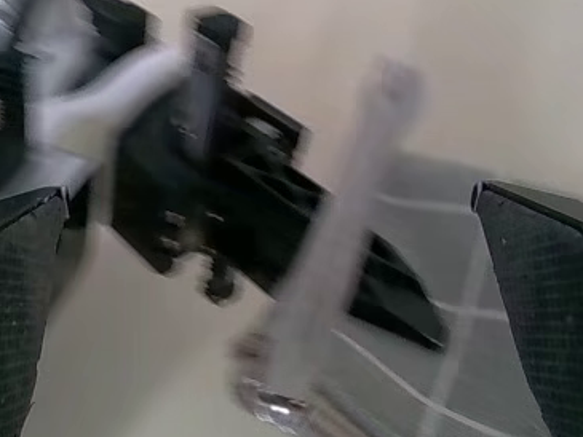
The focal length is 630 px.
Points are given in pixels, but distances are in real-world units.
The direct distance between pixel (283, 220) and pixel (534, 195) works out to 9.7 cm.
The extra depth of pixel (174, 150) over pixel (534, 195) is 8.8 cm.
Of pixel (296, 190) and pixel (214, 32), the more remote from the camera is pixel (296, 190).
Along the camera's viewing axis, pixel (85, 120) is 18.3 cm out.
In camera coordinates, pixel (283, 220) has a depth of 18.2 cm.
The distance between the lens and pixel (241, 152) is 18.5 cm.
